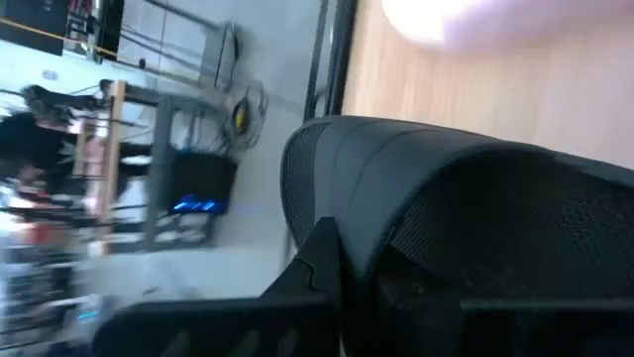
distance from camera to pixel column 199, row 216:
2.5 m.
dist pixel column 199, row 216 to pixel column 456, row 193:
2.6 m.
camera depth of pixel column 114, row 252:
2.3 m.
pixel column 456, row 193 or pixel column 110, row 165 farther away:
Pixel column 110, row 165.
